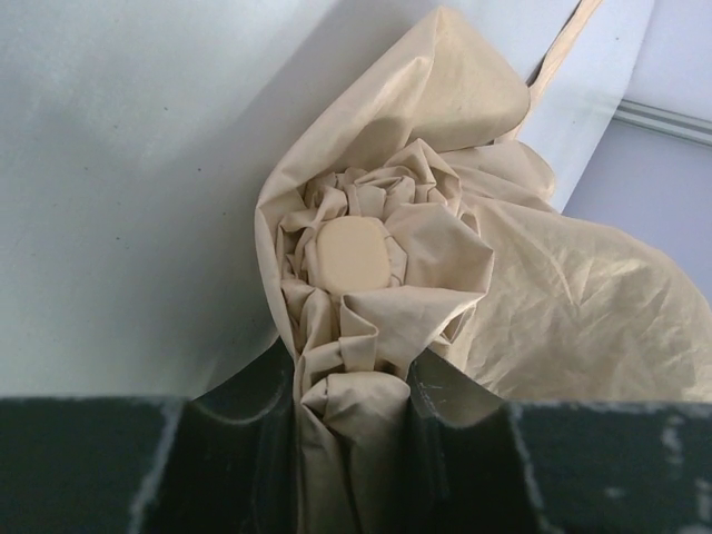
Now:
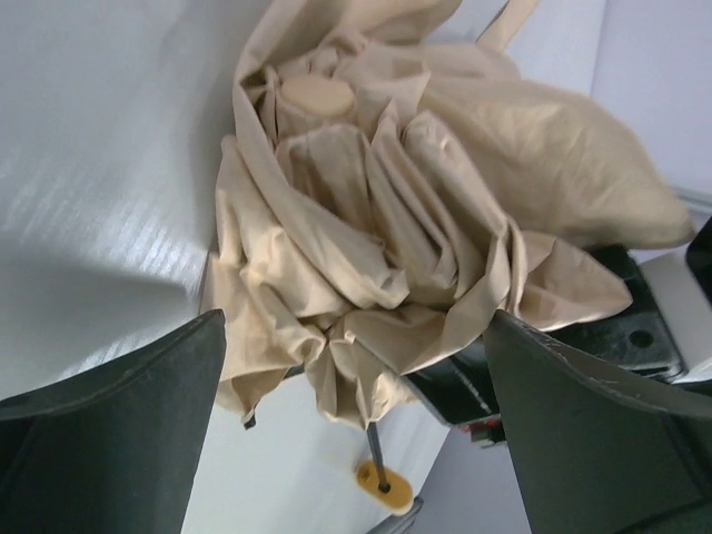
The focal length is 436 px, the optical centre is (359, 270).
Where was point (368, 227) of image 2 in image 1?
moved
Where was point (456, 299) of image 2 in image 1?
moved
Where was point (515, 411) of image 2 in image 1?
on the gripper
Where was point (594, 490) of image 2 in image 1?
on the gripper
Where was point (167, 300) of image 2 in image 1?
moved
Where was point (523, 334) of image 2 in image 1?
on the gripper
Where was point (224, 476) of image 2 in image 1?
out of view
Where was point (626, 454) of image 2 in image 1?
on the gripper
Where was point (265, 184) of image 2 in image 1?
moved
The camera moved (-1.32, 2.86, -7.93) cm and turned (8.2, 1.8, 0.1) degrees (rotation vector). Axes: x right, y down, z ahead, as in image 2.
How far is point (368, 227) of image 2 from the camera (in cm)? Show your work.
Same point in image 1: it moved, so can't triangulate
Estimated depth: about 13.7 cm
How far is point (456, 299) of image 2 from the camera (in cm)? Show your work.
Same point in image 1: it moved, so can't triangulate
Estimated depth: about 14.5 cm
